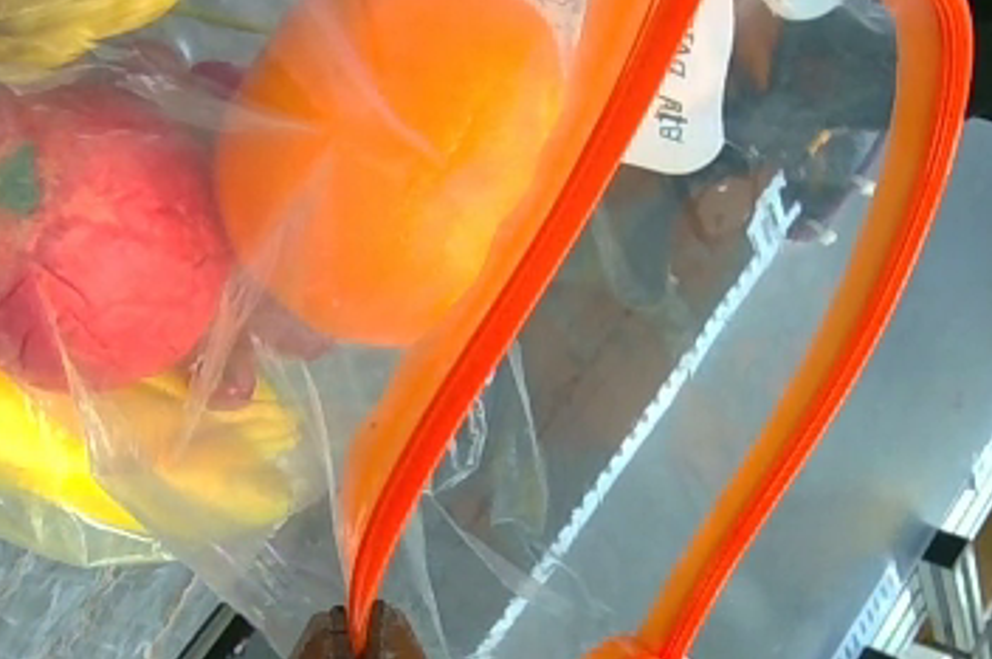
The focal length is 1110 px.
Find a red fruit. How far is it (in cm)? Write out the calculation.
Position in the image: (63, 237)
Edge pixels: (51, 91), (82, 382)
Apparent size = √((82 - 51)² + (382 - 91)²) = 293 px
True size ≈ 5.5 cm
Distance = focal length · true size / apparent size = 1110 · 5.5 / 293 = 20.8 cm
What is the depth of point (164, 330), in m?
0.220
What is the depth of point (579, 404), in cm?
49.3
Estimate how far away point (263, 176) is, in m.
0.210
